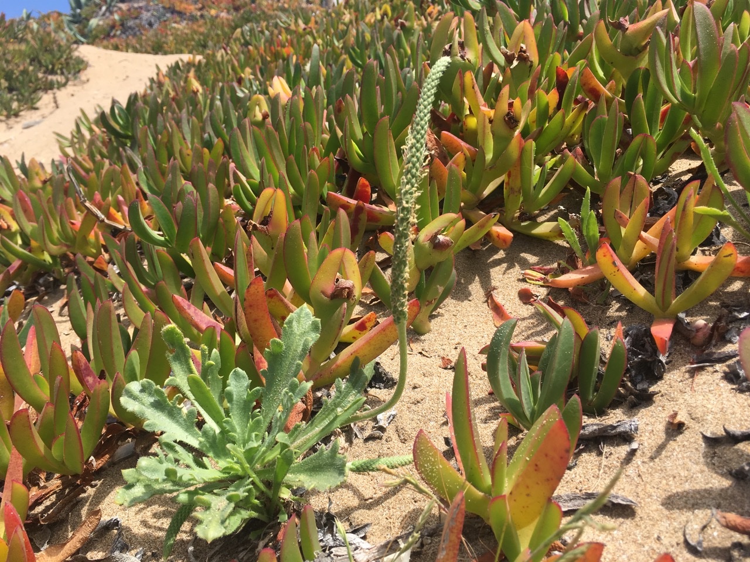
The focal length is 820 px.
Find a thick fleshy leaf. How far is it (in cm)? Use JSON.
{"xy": [538, 470], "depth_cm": 41.5}
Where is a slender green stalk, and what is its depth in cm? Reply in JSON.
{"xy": [405, 228], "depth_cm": 38.5}
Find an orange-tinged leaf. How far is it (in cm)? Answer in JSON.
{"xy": [467, 428], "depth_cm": 45.4}
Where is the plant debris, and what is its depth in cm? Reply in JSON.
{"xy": [588, 497], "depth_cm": 46.7}
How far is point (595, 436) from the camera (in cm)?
50.6
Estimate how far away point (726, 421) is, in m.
0.47
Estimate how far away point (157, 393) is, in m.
0.48
